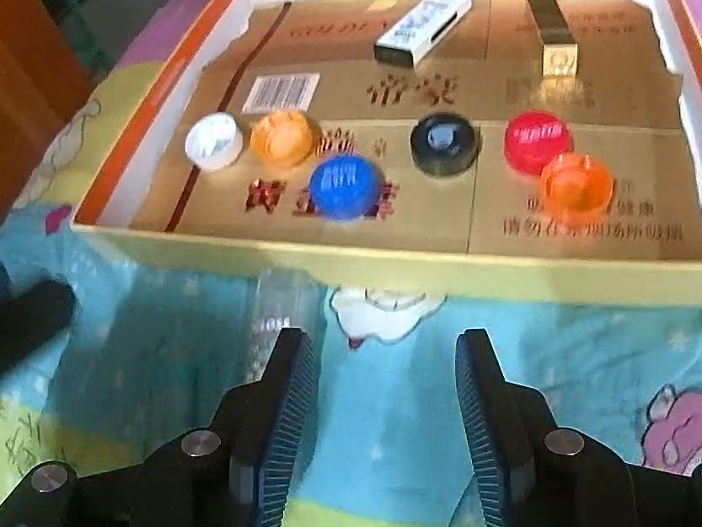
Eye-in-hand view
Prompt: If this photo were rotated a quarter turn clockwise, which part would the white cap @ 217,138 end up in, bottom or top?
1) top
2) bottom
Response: 1

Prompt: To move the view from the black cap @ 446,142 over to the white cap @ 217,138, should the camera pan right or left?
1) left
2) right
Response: 1

